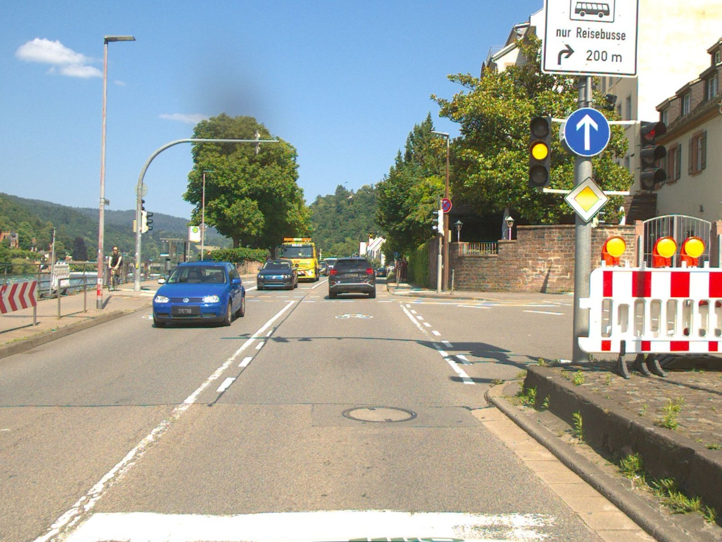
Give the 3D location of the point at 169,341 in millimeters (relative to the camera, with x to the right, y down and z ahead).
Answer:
(-3448, 1204, 13160)

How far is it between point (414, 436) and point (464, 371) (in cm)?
381

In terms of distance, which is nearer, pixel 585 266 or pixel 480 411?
pixel 480 411

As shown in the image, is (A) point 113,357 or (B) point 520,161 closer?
(A) point 113,357

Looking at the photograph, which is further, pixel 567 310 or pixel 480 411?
pixel 567 310

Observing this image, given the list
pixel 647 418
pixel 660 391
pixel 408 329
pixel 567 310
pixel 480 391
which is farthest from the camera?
pixel 567 310

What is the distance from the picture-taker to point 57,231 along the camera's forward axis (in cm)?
2424

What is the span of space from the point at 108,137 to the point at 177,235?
81.9 feet

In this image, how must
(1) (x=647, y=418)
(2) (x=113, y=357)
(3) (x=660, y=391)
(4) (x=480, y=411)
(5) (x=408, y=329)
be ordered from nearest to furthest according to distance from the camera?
(1) (x=647, y=418), (3) (x=660, y=391), (4) (x=480, y=411), (2) (x=113, y=357), (5) (x=408, y=329)

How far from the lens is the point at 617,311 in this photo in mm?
19511

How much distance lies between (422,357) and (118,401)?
4.96 m

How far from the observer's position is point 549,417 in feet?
22.4

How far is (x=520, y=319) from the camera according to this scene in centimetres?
1765

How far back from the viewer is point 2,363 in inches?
424

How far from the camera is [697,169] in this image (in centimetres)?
3032

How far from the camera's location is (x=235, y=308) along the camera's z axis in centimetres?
1749

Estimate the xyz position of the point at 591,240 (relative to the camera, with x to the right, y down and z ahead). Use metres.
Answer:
(7.97, -1.00, 25.13)

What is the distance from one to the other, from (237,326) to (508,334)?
5.84 metres

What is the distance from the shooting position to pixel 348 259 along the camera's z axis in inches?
1061

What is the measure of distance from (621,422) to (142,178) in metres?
28.2

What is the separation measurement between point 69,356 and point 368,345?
15.9 ft

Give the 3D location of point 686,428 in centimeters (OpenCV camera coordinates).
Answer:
(221, 102, 494)

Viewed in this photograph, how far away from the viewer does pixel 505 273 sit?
2896 centimetres
